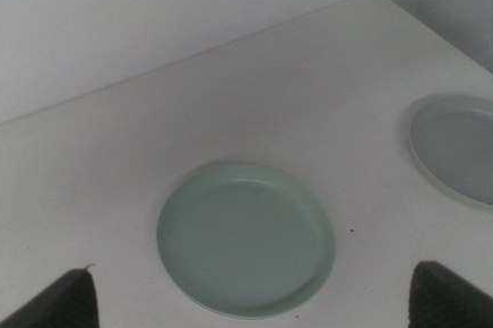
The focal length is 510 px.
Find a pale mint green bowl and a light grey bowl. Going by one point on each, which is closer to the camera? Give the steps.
Pale mint green bowl: at (245, 238), depth ≈ 54.0 cm
Light grey bowl: at (483, 150), depth ≈ 64.4 cm
Depths: 54.0 < 64.4
Closer to the camera: pale mint green bowl
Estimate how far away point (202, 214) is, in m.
0.556
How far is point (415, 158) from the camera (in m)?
0.621
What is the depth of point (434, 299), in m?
0.104
